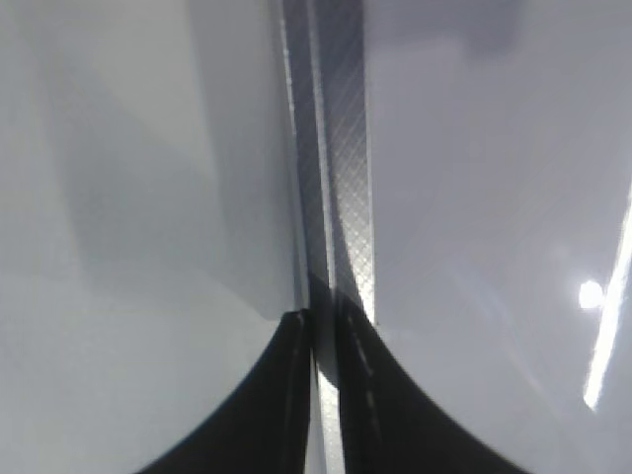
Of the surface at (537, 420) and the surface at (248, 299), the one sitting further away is the surface at (537, 420).
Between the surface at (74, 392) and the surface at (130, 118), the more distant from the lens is the surface at (74, 392).
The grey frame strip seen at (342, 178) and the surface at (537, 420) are 4.1 in apart.
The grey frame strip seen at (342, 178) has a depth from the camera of 4.1 in.
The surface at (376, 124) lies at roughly 4.1 in from the camera.
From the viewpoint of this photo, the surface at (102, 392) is 4.7 in away.
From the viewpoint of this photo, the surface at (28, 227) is 4.0 in away.
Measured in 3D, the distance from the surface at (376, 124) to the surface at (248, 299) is 1.9 in.
